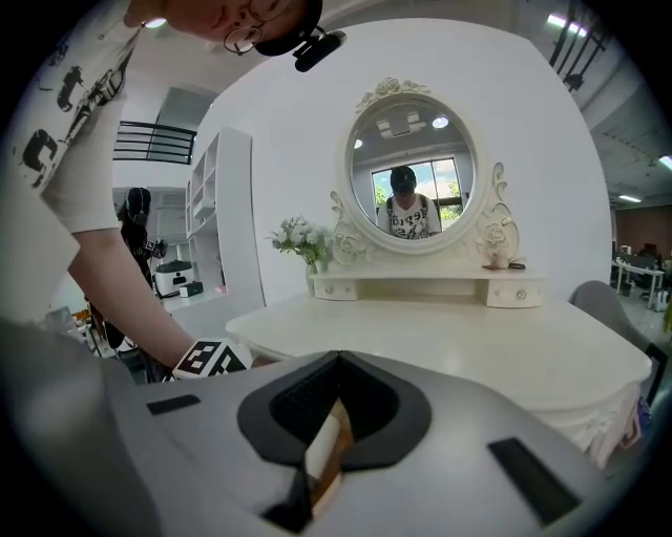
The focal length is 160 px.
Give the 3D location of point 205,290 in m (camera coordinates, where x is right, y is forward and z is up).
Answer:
(-1.039, 1.029, -0.143)

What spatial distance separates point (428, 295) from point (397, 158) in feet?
1.58

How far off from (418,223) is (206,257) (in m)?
1.55

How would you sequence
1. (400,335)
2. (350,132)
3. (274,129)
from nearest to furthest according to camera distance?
1. (400,335)
2. (350,132)
3. (274,129)

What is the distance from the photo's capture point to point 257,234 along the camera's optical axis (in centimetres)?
94.3

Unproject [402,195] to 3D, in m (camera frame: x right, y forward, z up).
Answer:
(0.221, 0.492, 0.261)

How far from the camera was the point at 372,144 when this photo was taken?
1.637ft

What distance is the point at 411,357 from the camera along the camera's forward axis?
22.0 cm

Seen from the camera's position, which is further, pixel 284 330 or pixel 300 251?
pixel 300 251

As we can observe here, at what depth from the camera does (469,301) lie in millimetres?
373

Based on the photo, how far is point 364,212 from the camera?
558 millimetres

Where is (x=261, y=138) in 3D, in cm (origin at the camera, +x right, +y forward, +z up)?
(-49.7, 80.0, 86.9)

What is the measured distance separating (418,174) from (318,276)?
49.2cm

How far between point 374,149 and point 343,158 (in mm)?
121

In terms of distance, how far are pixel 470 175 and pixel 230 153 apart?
4.109ft

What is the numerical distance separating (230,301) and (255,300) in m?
0.17

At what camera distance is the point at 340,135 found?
532 mm

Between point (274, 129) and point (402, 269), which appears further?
point (274, 129)

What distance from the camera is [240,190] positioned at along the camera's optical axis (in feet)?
2.82

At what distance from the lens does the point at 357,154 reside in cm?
53.2

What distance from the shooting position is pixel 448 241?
1.367ft

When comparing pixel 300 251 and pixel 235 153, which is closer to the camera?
pixel 300 251

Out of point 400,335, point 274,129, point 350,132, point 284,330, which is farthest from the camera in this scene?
point 274,129
